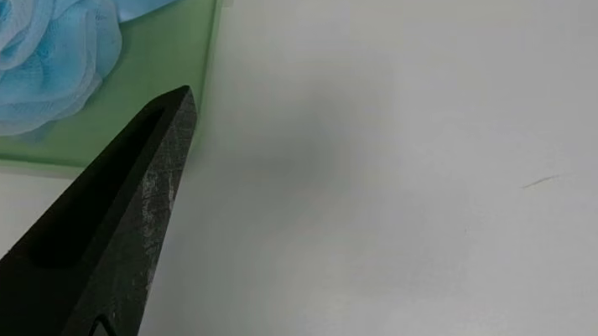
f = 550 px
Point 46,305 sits 3 inches from the camera.
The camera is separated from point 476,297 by 12 inches.
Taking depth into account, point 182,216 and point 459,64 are 7 inches apart.
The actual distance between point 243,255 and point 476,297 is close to 5 inches.
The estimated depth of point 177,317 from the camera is 12 inches.
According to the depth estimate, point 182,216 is 12 inches from the camera.
